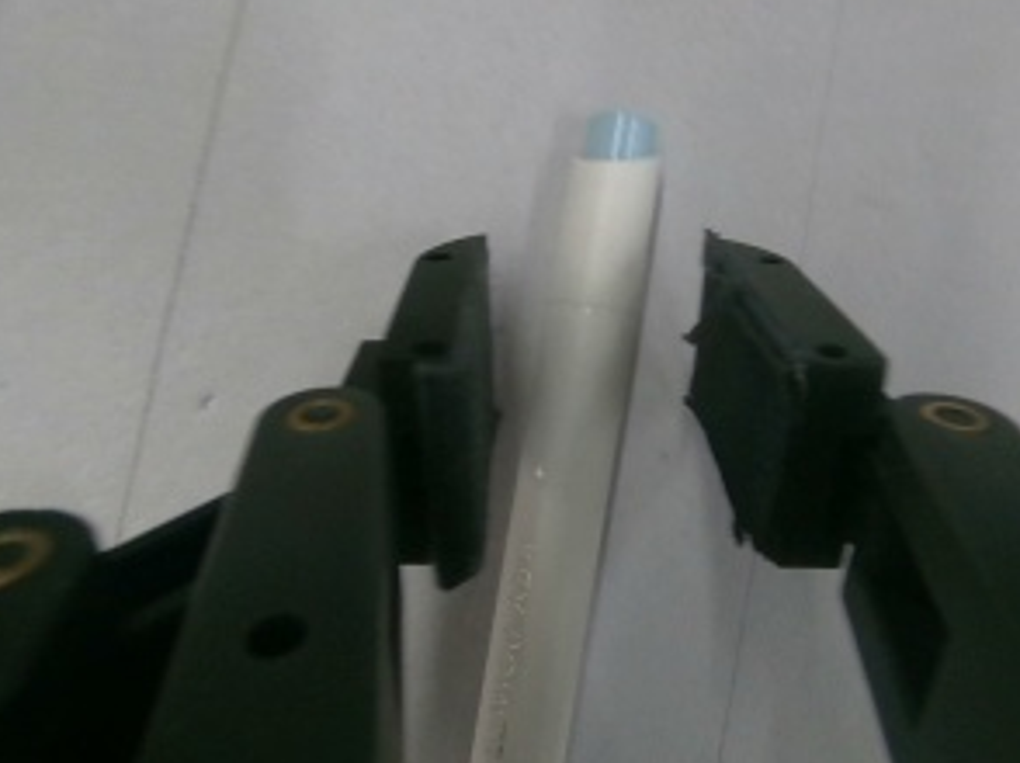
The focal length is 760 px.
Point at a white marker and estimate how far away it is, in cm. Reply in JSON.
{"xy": [574, 414], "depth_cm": 10.2}
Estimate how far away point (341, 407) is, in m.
0.073
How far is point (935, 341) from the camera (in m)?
0.115
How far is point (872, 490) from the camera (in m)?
0.070
